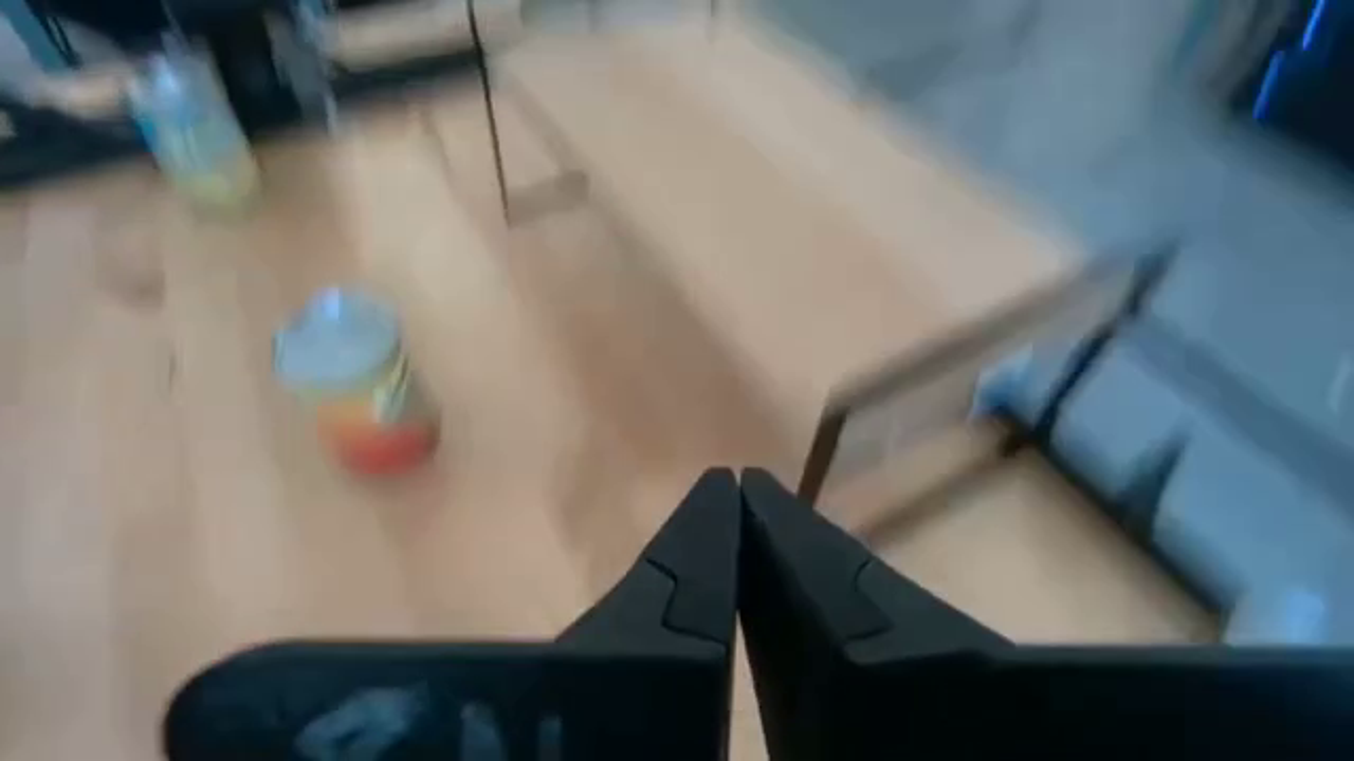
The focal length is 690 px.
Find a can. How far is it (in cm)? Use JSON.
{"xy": [341, 360], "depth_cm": 36.5}
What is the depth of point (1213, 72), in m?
2.230
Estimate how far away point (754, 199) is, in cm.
37.7
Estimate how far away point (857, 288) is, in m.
0.336
